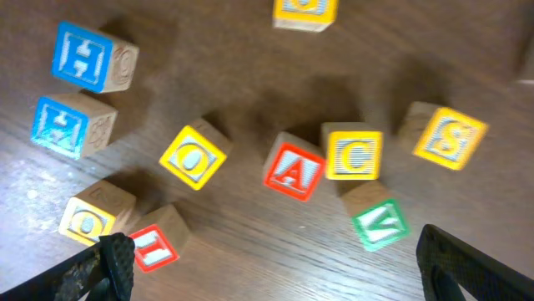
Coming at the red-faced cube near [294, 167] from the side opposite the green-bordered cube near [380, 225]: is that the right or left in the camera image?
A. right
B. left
B. left
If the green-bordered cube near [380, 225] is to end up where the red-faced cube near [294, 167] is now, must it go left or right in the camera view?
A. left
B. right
A. left
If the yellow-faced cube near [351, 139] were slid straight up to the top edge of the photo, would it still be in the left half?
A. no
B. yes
A. no
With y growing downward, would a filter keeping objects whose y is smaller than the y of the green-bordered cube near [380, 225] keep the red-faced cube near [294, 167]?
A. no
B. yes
B. yes
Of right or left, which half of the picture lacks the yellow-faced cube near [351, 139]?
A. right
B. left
B. left
